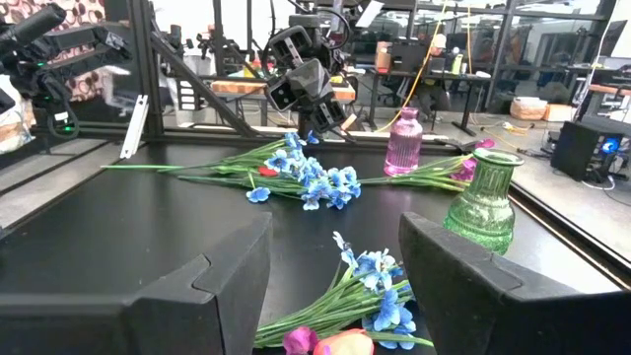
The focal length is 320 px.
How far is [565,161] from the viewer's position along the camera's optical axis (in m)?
2.910

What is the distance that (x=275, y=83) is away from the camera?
0.562 meters

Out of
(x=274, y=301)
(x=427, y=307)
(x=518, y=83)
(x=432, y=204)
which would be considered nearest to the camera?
(x=427, y=307)

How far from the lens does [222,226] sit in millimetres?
399

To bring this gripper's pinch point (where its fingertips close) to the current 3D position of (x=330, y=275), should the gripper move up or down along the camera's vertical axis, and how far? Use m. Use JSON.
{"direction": "down", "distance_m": 0.085}

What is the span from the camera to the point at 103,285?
297mm

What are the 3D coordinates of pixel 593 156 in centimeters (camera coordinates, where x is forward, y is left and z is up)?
(268.7, -237.4, 14.9)

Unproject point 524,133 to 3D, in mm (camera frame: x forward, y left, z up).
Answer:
(3763, -2495, 478)

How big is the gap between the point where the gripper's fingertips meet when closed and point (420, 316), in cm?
22.5

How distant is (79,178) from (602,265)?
0.731m

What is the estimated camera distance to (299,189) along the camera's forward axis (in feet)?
1.557

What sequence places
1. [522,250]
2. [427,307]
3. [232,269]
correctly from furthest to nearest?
1. [522,250]
2. [427,307]
3. [232,269]

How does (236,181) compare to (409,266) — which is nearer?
(409,266)

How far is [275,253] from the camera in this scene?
0.354 m

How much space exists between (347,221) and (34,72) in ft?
2.458

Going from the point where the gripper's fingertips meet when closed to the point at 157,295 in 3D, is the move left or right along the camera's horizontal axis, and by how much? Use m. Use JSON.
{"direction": "left", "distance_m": 0.038}

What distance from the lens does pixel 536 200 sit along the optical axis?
49.6cm

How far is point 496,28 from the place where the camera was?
3757mm

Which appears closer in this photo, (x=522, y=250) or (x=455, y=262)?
(x=455, y=262)

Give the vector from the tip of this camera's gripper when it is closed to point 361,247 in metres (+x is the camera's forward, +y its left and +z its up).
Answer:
(0.263, -0.045, -0.066)

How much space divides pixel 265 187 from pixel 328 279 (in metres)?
0.205

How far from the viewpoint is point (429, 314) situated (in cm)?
8.6

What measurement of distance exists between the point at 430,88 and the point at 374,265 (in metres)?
3.559

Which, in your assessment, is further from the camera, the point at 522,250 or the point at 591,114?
the point at 591,114

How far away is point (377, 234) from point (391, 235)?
1.8 centimetres

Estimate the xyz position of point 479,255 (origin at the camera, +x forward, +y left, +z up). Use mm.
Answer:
(73, -38, -19)

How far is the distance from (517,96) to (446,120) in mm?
1016
